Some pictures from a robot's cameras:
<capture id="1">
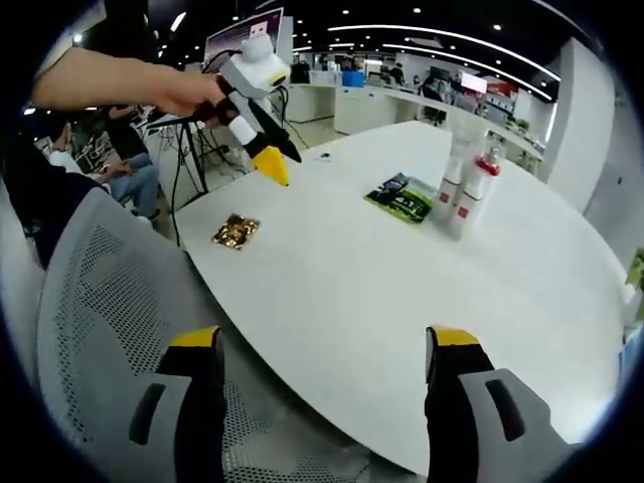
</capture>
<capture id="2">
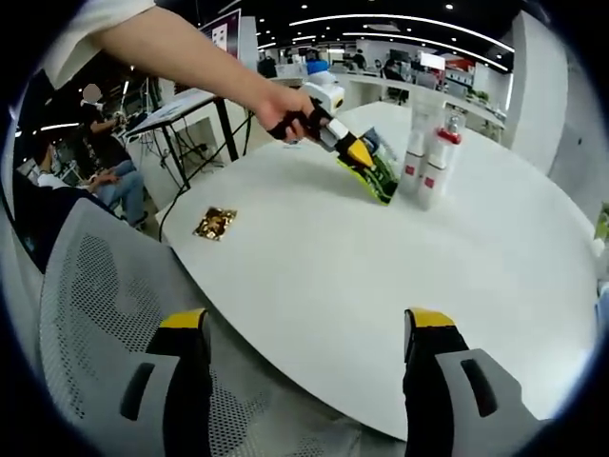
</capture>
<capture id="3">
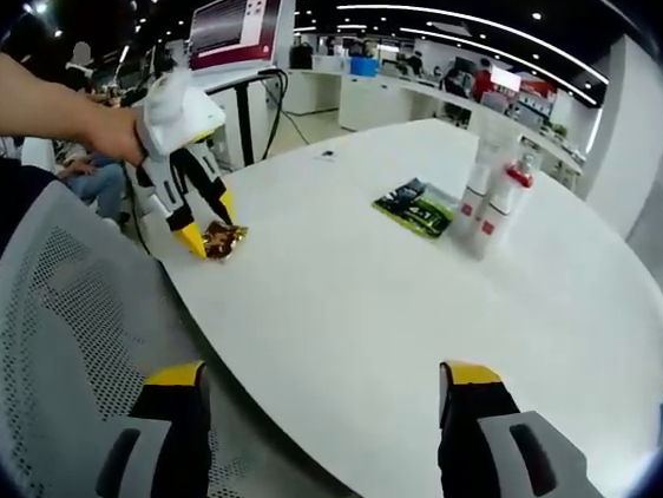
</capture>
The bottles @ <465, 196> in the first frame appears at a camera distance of 257 millimeters.
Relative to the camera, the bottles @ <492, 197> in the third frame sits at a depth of 262 millimeters.
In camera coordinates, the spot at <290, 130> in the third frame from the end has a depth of 3084 millimeters.
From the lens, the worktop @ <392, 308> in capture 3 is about 247 millimeters away.
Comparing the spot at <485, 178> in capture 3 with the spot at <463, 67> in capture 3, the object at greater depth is the spot at <463, 67> in capture 3.
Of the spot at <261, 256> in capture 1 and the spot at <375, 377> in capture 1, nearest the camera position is the spot at <375, 377> in capture 1.
